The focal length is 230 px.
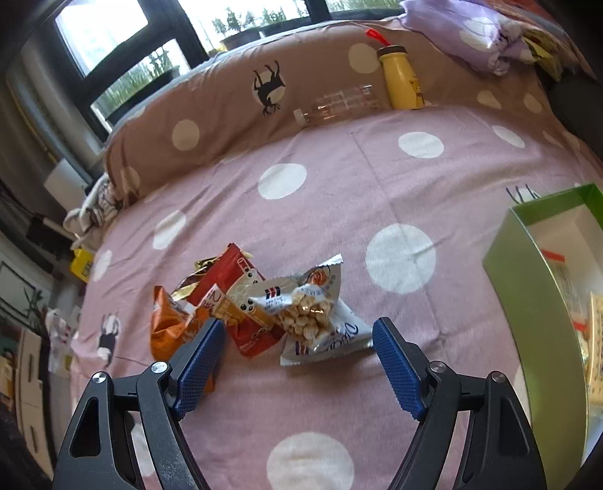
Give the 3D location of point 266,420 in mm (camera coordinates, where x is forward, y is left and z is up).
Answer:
(151, 27, -128)

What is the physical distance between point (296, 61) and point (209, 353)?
0.477 m

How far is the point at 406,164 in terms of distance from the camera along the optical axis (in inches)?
9.85

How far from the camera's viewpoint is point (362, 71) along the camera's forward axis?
12.97 inches

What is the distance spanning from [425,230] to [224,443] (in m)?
0.267

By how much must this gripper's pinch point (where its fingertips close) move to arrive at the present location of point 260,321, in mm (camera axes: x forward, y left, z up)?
(44, 31, -12)

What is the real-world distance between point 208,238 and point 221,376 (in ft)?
0.559

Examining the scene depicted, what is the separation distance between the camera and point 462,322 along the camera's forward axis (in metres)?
0.145

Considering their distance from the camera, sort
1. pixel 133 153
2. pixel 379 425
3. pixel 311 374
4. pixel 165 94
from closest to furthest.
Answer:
pixel 379 425
pixel 311 374
pixel 165 94
pixel 133 153

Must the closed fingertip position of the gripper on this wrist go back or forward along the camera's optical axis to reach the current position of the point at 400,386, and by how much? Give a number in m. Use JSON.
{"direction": "back", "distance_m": 0.053}

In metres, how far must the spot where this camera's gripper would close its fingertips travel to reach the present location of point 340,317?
0.039

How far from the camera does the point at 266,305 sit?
159 millimetres

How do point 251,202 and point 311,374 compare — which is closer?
point 311,374

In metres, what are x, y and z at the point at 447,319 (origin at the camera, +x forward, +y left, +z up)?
(0.151, -0.115, -0.048)

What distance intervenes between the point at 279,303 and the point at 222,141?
406mm

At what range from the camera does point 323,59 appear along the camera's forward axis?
1.054 ft

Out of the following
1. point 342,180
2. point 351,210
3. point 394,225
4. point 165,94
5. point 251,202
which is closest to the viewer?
point 394,225

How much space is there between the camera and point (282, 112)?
1.272 ft

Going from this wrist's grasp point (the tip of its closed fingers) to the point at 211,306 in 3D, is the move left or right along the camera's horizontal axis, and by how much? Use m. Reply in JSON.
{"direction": "left", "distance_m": 0.072}

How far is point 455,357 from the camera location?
0.437ft

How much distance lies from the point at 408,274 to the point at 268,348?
13.3cm

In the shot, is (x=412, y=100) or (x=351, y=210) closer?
(x=351, y=210)

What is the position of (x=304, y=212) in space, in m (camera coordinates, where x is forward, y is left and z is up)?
(0.255, -0.005, 0.051)

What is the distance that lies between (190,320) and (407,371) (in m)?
0.160

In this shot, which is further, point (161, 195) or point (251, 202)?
point (161, 195)

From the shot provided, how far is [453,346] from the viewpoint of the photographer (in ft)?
0.454

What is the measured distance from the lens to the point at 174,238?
29.2 cm
